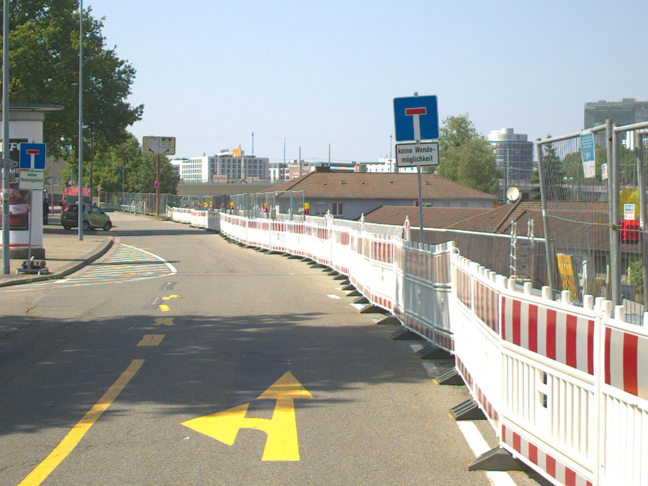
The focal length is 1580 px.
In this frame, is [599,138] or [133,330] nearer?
[599,138]

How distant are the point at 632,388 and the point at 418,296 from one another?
438 inches

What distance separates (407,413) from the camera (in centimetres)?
1189

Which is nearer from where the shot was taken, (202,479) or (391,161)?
(202,479)

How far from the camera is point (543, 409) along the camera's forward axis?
858cm

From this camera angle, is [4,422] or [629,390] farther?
[4,422]

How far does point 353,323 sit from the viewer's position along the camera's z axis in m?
20.9

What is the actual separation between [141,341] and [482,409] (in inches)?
299

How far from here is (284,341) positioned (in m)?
17.9

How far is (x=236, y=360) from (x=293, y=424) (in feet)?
14.6

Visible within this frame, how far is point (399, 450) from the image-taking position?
10137 mm

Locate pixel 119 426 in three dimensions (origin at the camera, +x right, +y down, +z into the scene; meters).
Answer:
(-1.47, 1.32, 11.38)

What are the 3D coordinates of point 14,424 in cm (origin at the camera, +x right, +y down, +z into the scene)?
(-228, 133, 1165)

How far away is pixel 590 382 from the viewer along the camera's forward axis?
7.46m

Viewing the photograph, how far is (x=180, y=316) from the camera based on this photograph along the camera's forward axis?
859 inches

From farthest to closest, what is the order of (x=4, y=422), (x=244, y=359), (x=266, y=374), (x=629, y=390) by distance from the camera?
(x=244, y=359) > (x=266, y=374) > (x=4, y=422) > (x=629, y=390)

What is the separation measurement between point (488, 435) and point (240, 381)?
385 centimetres

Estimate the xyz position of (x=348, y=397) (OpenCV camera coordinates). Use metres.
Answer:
(0.20, 1.23, 12.68)

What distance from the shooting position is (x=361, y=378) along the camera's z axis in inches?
556

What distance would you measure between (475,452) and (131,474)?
218cm

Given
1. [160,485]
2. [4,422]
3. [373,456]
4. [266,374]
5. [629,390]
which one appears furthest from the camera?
[266,374]

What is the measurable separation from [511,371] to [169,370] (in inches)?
247

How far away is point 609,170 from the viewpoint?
982 centimetres
